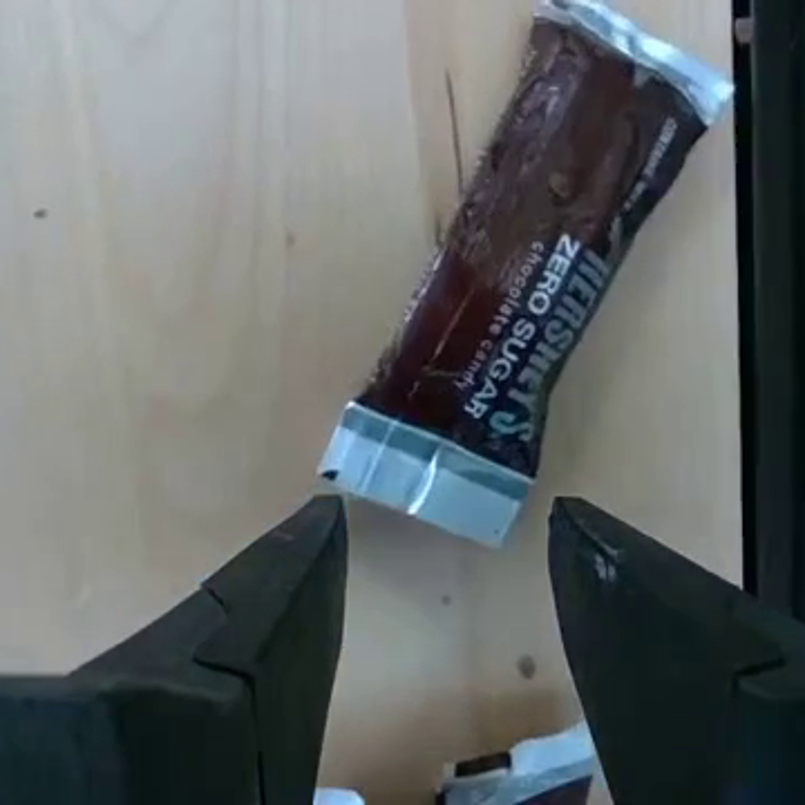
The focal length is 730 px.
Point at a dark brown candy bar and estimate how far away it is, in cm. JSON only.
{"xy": [531, 280], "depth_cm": 10.6}
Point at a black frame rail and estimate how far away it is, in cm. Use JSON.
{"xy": [781, 314], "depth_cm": 12.2}
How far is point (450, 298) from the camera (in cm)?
10.7
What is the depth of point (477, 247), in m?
0.107
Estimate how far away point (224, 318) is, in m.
0.107
